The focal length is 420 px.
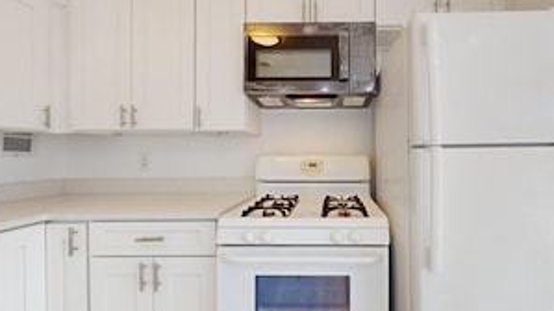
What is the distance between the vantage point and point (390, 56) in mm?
1992

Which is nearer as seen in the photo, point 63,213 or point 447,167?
point 447,167

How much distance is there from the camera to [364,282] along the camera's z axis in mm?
1828

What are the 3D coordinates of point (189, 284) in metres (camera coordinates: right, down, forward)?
(-0.40, 0.62, 2.12)

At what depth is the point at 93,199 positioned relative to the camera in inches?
109

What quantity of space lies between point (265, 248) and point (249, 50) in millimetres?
1085

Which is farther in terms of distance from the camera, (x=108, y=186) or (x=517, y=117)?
(x=108, y=186)

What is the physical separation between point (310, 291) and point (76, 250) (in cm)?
116

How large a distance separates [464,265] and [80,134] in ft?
8.22

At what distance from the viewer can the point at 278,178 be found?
2.73 m

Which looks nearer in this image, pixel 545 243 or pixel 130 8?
pixel 545 243

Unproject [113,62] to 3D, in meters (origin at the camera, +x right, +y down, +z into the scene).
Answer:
(-0.94, -0.56, 2.66)

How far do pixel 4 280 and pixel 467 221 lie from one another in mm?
1892

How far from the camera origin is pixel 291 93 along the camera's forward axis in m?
2.35

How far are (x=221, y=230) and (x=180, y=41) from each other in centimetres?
125

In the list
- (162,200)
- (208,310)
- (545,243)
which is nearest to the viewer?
(545,243)

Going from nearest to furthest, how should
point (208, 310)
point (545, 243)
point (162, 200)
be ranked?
1. point (545, 243)
2. point (208, 310)
3. point (162, 200)

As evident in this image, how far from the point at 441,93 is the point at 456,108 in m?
0.07

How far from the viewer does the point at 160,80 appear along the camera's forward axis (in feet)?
8.58

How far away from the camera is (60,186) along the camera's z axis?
303cm

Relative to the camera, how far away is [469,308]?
1.41 m

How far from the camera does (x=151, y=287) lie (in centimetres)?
214

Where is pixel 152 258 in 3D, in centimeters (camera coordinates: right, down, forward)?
(-58, 50, 215)
